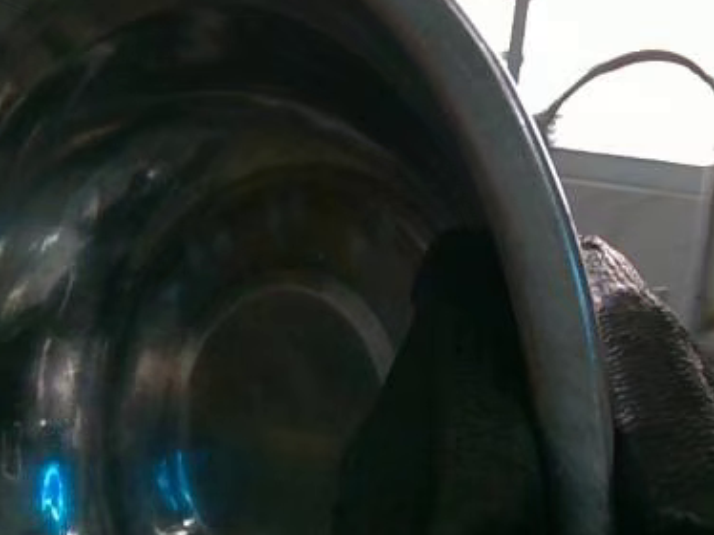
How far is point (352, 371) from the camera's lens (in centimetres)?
12.9

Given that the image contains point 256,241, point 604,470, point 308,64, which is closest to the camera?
point 604,470

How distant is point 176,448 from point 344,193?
0.192 ft

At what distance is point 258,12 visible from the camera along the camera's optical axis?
0.107 metres

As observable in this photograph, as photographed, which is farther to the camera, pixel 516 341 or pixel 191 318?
pixel 191 318

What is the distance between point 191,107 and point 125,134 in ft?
0.046

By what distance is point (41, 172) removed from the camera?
0.466ft

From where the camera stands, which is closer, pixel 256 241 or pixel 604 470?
pixel 604 470

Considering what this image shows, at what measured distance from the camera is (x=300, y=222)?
134 millimetres

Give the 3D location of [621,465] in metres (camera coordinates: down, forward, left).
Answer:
(0.015, 0.059, -0.021)

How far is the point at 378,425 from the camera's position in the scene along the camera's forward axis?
6.2 centimetres

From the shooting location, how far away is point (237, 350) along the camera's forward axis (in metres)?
0.143

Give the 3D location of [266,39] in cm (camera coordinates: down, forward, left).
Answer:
(-3.3, 11.3, 1.3)

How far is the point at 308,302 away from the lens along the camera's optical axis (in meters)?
0.135

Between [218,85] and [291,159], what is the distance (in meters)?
0.017

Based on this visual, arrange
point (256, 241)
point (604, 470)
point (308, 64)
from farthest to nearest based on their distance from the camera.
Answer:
point (256, 241), point (308, 64), point (604, 470)

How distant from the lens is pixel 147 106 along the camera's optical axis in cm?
13.3

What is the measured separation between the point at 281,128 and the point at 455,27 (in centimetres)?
6.6

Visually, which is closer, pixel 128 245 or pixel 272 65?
pixel 272 65

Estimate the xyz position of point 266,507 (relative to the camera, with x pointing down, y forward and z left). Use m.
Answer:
(0.041, 0.139, 0.015)

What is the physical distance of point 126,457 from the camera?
0.496 ft

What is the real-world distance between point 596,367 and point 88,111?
105mm
